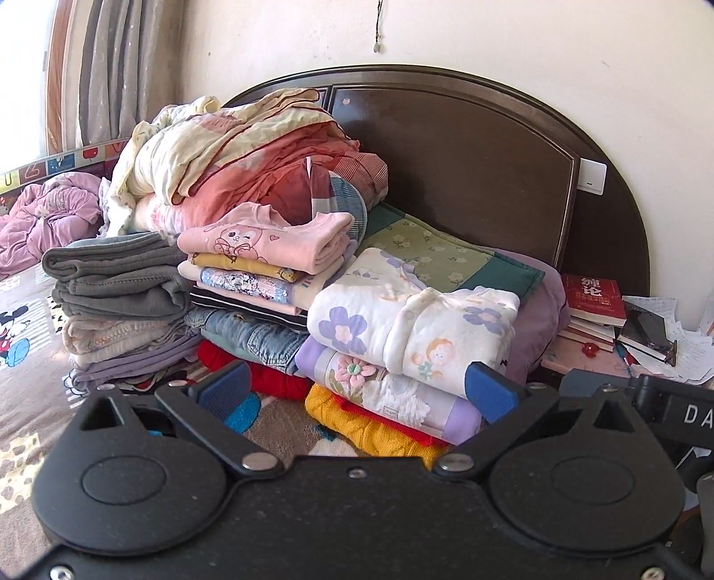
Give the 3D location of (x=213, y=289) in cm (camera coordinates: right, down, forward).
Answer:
(-19.8, 0.2, 42.4)

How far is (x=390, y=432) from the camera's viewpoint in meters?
0.375

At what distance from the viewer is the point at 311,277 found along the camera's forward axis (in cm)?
39.7

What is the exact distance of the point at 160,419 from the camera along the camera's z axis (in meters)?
0.075

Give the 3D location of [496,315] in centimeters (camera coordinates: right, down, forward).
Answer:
(15.1, 3.0, 34.4)

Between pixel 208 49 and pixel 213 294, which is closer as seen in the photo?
pixel 213 294

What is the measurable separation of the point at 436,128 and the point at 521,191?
0.286m

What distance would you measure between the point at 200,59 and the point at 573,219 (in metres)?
1.831

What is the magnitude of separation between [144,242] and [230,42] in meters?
1.345

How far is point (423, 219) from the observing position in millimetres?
889

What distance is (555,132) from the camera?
67.8 centimetres

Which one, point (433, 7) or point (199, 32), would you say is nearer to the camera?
point (433, 7)

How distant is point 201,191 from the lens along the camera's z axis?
568 mm

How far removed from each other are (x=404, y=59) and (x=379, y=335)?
3.038ft

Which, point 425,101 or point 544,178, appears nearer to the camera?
point 544,178

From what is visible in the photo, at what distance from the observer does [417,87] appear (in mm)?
814

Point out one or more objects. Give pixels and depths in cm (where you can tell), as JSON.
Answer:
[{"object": "yellow knit", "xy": [370, 428], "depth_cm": 38.1}, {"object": "crumpled purple quilt", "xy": [48, 219]}, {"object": "patterned bedspread", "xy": [26, 338]}, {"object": "dark headboard", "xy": [469, 156], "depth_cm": 78.0}]

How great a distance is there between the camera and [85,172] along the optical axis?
1074 mm
